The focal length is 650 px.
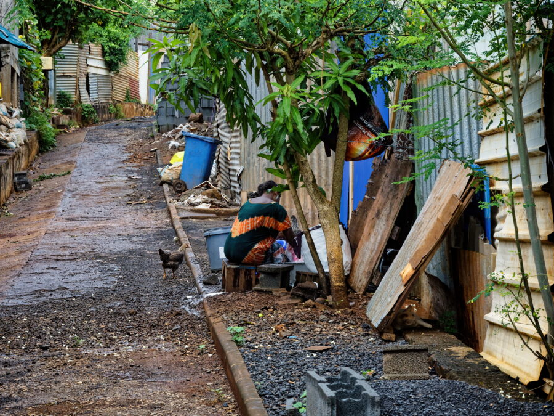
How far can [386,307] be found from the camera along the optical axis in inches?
213

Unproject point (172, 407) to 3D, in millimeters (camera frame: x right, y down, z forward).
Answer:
(-766, 1459, 4776)

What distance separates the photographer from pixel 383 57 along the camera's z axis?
6.04m

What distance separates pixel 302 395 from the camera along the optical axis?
425cm

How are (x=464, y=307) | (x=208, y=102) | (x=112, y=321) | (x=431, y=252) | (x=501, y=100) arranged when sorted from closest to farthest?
(x=501, y=100)
(x=431, y=252)
(x=464, y=307)
(x=112, y=321)
(x=208, y=102)

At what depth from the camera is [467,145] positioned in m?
5.63

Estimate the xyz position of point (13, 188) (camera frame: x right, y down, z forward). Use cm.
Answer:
(-690, -50, 1696)

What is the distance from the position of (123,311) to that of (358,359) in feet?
11.7

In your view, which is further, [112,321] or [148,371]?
[112,321]

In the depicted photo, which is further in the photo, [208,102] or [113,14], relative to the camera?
[208,102]

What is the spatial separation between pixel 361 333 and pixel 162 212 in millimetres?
9372

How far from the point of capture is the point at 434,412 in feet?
11.8

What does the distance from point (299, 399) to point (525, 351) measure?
1464 mm

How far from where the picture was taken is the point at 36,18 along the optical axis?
24.8m

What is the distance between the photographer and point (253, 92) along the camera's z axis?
14.8 m

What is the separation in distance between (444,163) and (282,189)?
1.91 metres

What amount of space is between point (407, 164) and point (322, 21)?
1.73 m

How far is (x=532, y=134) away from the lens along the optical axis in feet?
13.7

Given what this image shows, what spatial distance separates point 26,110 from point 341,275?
21.3m

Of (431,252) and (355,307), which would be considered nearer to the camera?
(431,252)

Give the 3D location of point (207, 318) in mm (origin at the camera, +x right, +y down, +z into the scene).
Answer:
(-728, 1165, 6847)

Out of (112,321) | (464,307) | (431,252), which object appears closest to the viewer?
(431,252)

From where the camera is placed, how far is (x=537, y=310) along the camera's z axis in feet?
12.7
